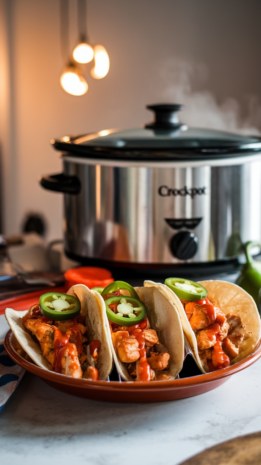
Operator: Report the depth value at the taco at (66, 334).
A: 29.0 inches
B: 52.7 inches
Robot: A: 29.0 inches
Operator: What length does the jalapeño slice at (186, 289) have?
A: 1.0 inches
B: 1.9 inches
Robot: B: 1.9 inches
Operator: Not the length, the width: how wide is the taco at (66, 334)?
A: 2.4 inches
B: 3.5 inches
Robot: B: 3.5 inches
